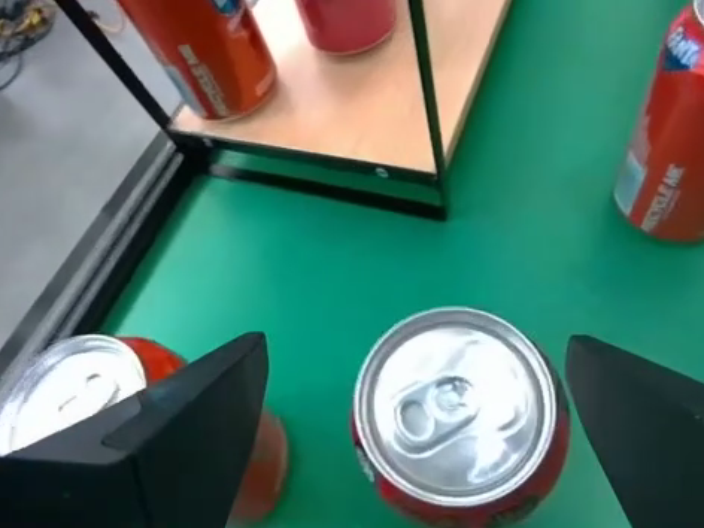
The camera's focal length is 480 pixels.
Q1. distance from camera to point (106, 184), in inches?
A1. 66.1in

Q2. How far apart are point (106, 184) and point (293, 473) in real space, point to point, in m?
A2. 1.682m

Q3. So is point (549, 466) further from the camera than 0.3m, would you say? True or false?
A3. false

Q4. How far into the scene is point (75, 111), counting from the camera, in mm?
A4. 1949mm

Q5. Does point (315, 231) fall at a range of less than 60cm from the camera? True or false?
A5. true

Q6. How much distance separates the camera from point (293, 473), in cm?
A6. 25.1cm

